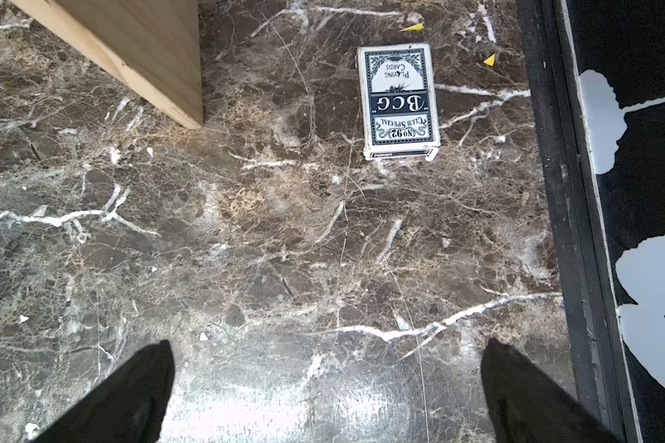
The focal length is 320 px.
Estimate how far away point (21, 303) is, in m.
0.27
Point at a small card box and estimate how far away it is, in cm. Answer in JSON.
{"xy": [396, 68], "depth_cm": 28.8}
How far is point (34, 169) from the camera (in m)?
0.28
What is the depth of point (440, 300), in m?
0.28
